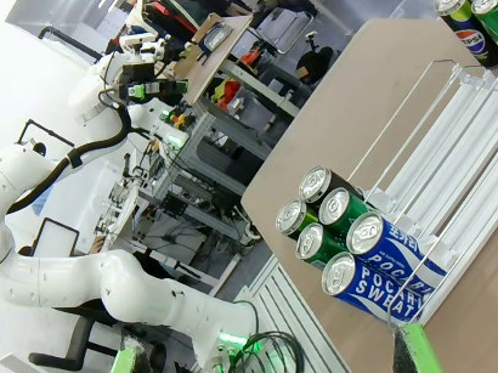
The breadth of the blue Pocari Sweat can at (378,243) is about 5.1 centimeters.
